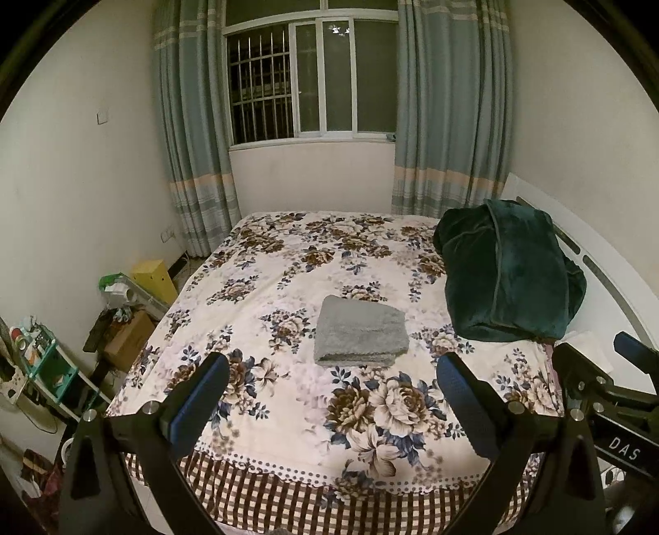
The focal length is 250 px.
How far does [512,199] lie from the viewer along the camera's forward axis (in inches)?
55.27

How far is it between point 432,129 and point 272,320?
1.613m

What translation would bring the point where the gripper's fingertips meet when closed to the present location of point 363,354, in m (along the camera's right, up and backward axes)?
(0.101, -0.210, -0.645)

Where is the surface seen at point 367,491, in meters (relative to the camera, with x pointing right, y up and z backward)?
(0.088, -0.541, -0.460)

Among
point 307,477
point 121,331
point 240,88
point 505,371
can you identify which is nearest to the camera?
point 307,477

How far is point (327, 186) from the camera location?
6.109 feet

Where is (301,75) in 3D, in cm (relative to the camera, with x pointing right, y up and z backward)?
(-24.3, 157.8, -148.5)

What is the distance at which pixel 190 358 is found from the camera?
795 mm

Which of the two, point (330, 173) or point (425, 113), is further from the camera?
point (330, 173)

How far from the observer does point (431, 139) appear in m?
1.492

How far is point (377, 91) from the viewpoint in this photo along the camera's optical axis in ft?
4.826

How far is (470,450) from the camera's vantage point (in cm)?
51.4

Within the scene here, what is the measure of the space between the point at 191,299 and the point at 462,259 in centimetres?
125.5

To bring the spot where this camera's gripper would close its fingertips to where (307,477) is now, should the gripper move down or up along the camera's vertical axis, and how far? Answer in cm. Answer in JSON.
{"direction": "down", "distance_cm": 48.3}

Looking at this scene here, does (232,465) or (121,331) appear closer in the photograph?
(232,465)

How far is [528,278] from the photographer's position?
760 mm

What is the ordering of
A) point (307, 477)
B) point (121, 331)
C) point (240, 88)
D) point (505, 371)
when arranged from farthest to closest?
point (240, 88) → point (121, 331) → point (505, 371) → point (307, 477)

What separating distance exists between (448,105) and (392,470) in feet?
6.474

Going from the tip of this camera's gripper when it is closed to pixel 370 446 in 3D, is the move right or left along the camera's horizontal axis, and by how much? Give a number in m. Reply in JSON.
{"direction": "right", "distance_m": 0.105}

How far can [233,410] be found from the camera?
64.9cm

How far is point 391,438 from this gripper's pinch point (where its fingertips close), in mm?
641

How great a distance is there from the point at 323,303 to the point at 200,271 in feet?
2.538

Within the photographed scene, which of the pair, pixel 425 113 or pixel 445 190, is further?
pixel 445 190

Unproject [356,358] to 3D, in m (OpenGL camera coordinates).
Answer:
(0.077, -0.261, -0.788)

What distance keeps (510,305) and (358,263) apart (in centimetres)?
73.9

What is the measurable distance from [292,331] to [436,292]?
0.647 m

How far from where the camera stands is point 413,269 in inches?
46.81
